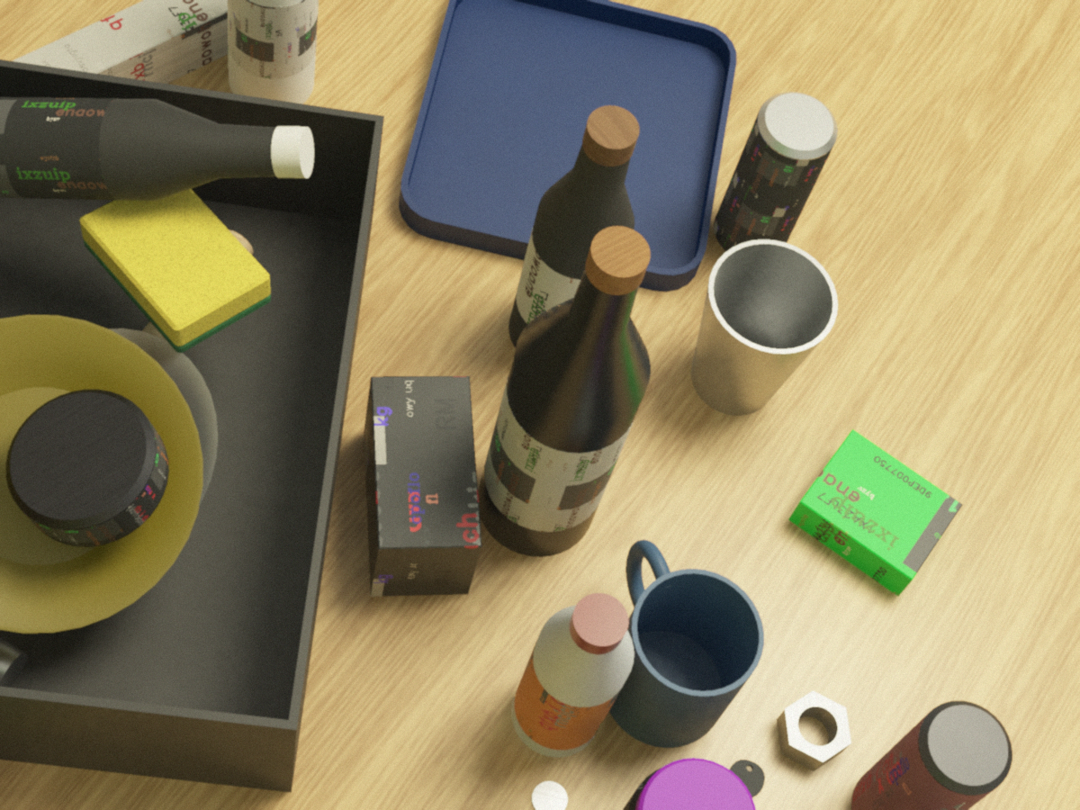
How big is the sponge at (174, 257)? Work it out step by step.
True span ~ 10.3 cm
Edge pixels: (124, 200), (231, 323)
Apparent span = sqrt((231 - 124)**2 + (323 - 200)**2) = 163 px
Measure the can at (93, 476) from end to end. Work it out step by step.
True span ~ 8.9 cm
Edge pixels: (40, 406), (134, 530)
Apparent span = sqrt((134 - 40)**2 + (530 - 406)**2) = 156 px
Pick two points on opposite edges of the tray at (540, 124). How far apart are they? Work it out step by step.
True span ~ 21.3 cm
Edge pixels: (424, 97), (719, 166)
Apparent span = sqrt((719 - 424)**2 + (166 - 97)**2) = 303 px
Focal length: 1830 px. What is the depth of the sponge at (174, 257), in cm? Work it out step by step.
Depth = focal length * true span / apparent span = 1830 * 10.3 / 163 = 115.6 cm
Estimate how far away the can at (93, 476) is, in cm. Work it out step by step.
Depth = focal length * true span / apparent span = 1830 * 8.9 / 156 = 104.4 cm
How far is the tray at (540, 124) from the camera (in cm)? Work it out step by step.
Depth = focal length * true span / apparent span = 1830 * 21.3 / 303 = 128.6 cm
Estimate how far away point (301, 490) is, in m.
1.150
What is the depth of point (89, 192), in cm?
108.2
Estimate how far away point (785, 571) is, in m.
1.175
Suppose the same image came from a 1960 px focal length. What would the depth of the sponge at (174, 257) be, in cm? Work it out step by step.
Depth = focal length * true span / apparent span = 1960 * 10.3 / 163 = 123.9 cm
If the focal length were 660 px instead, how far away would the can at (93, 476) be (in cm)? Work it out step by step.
Depth = focal length * true span / apparent span = 660 * 8.9 / 156 = 37.7 cm
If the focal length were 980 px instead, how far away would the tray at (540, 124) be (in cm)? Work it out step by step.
Depth = focal length * true span / apparent span = 980 * 21.3 / 303 = 68.9 cm
